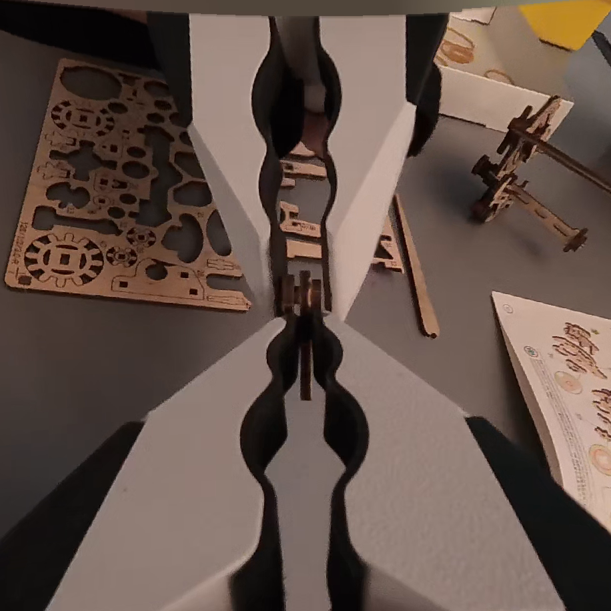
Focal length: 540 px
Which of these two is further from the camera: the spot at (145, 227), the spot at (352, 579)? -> The spot at (145, 227).
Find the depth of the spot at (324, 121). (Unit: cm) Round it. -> 23 cm.
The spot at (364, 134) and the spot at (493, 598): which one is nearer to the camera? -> The spot at (493, 598).
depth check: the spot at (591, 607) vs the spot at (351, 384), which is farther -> The spot at (351, 384).
